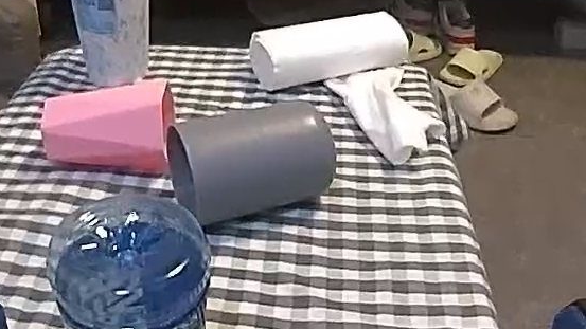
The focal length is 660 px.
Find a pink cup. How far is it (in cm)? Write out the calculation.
Pixel: (106, 122)
Edges: (105, 88), (105, 168)
Span in the image = 168 - 88 = 80 px
Real span ≈ 6.0 cm
Depth = focal length × real span / span in the image = 660 × 6.0 / 80 = 49.5 cm
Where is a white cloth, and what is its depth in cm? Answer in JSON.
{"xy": [388, 113], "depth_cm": 51.8}
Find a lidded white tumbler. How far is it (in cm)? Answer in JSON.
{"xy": [103, 2], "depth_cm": 56.1}
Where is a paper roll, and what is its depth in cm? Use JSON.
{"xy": [330, 50], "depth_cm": 59.8}
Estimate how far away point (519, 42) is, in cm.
194.4
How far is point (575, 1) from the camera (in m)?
2.110
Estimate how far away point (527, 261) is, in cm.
110.9
